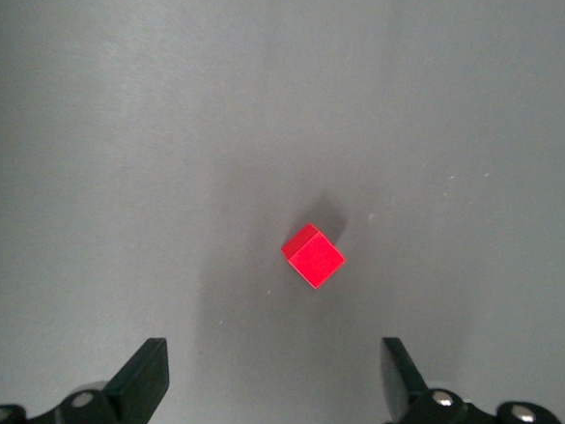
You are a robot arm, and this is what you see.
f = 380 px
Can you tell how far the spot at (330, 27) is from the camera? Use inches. 12.0 in
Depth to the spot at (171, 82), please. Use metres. 0.292 m
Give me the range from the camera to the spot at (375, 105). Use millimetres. 323 mm
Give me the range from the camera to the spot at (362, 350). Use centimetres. 36.2 cm
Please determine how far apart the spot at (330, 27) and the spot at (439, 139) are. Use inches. 5.4 in
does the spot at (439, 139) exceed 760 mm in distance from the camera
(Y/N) N
